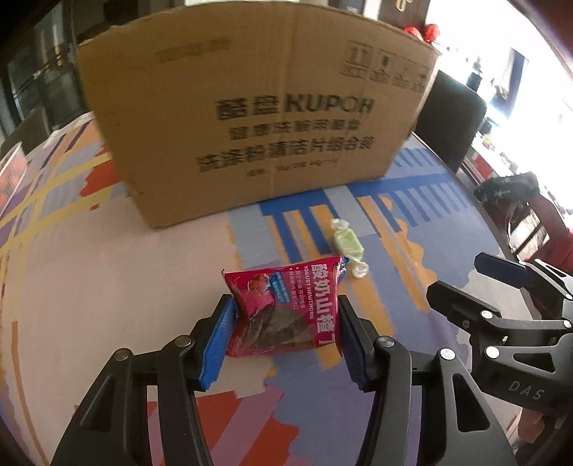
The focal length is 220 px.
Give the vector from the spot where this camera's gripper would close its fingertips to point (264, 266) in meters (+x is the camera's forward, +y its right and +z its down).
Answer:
(0.023, -0.014, -0.019)

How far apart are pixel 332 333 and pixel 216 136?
0.406 feet

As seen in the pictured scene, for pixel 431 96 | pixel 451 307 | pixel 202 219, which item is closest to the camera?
pixel 451 307

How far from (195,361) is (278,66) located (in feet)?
0.45

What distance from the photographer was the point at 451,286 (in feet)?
0.34

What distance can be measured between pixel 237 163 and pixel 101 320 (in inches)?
6.14

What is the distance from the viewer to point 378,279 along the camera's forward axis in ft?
0.51

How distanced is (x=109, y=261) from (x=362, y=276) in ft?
0.68

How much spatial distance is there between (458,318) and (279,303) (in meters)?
0.10

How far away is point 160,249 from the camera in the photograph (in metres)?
0.15

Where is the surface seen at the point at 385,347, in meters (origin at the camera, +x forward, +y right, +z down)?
(0.070, 0.038, 0.039)

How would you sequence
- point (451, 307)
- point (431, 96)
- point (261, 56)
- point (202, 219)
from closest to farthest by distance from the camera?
1. point (261, 56)
2. point (451, 307)
3. point (202, 219)
4. point (431, 96)

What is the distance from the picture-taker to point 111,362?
5.5cm

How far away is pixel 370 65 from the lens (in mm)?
92

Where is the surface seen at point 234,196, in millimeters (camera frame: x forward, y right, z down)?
(161, -38, -35)

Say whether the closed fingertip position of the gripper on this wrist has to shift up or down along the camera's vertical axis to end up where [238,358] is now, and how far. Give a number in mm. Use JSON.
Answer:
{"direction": "down", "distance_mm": 36}

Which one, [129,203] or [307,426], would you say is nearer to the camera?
[307,426]

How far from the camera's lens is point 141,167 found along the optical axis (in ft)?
0.34

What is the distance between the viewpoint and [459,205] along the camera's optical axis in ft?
0.70

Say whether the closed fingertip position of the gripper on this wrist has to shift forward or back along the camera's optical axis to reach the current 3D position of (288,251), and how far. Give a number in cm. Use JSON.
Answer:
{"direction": "forward", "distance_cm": 3.1}

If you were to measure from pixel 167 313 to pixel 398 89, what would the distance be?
0.22m

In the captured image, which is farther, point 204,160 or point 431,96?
point 431,96

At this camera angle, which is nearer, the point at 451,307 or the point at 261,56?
the point at 261,56

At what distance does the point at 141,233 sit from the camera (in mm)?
158

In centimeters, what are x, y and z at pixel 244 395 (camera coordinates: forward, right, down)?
(10.8, -2.4, 9.1)

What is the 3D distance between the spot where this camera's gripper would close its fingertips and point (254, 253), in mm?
44

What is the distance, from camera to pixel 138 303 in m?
0.13
